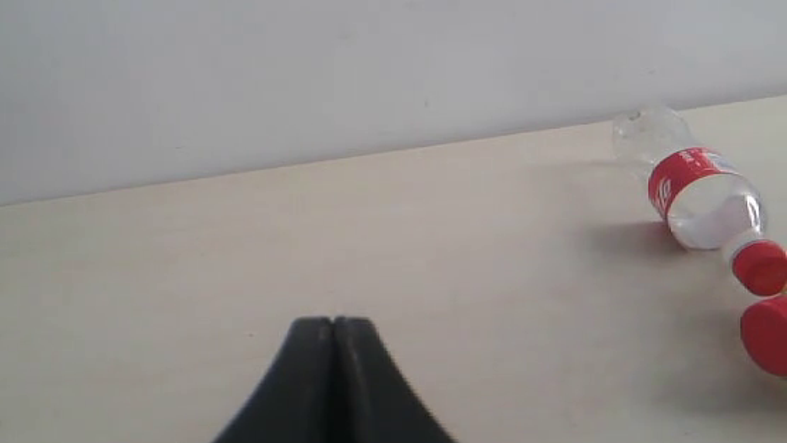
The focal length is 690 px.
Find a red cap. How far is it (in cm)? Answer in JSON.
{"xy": [760, 265], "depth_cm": 39.9}
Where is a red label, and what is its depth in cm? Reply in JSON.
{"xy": [684, 166], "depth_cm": 50.6}
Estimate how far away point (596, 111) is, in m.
0.751
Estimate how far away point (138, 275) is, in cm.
54.1
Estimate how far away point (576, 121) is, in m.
0.751
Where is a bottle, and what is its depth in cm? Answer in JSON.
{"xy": [709, 207], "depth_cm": 47.9}
